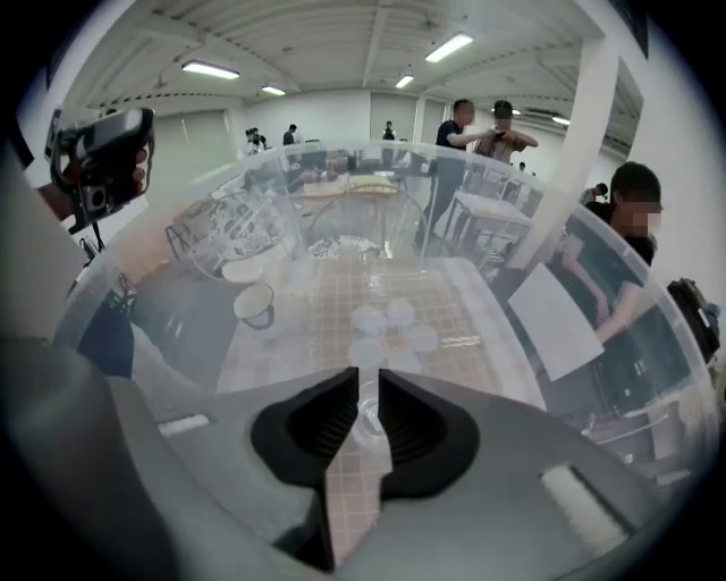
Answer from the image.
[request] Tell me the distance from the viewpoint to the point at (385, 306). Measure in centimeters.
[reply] About 38.7 cm.
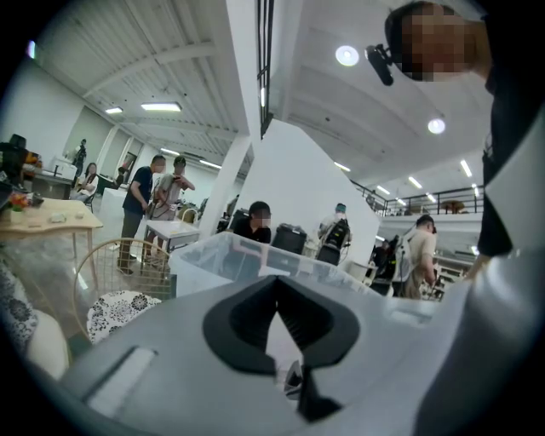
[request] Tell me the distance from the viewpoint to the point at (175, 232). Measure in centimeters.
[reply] About 138.9 cm.
